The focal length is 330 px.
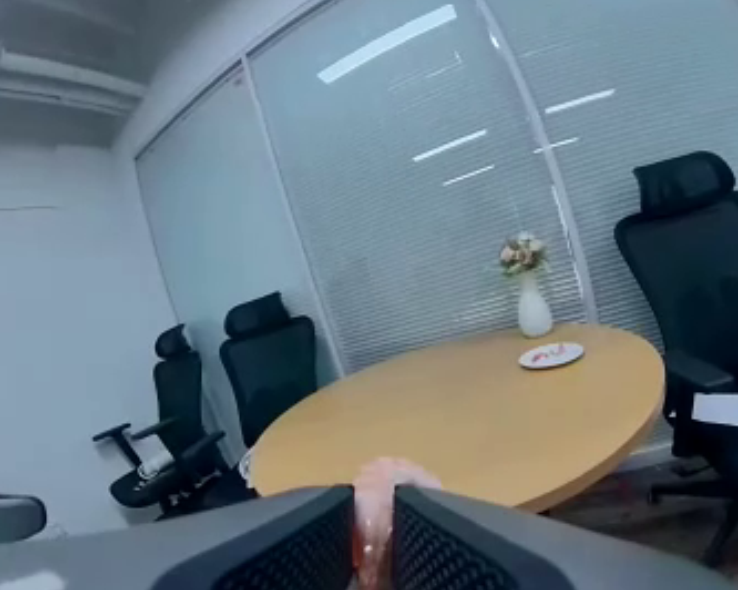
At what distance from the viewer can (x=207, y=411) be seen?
78.57 inches

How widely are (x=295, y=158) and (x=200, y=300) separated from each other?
101.1 cm

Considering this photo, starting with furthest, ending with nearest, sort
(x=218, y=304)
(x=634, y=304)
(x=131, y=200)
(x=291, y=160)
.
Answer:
1. (x=131, y=200)
2. (x=218, y=304)
3. (x=291, y=160)
4. (x=634, y=304)

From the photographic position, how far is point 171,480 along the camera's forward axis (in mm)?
1401

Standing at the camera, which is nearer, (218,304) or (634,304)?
(634,304)

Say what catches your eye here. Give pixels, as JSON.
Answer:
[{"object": "shrimp", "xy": [377, 491]}]

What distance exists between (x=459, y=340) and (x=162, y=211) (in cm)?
192.5

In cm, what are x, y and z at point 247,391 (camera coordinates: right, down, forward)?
(-58.8, 45.7, 151.2)

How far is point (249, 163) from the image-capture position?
5.207ft

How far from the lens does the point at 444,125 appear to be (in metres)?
1.202

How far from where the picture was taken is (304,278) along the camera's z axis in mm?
1546

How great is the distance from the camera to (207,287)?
6.002 feet

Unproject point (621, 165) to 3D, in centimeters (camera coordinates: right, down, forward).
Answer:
(86.3, -46.3, 96.1)

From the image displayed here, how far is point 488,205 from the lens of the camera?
46.61 inches

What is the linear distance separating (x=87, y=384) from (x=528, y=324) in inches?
89.73

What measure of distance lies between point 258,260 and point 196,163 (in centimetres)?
73.3

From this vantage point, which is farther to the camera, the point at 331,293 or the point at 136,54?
the point at 136,54

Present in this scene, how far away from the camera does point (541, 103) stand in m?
1.038
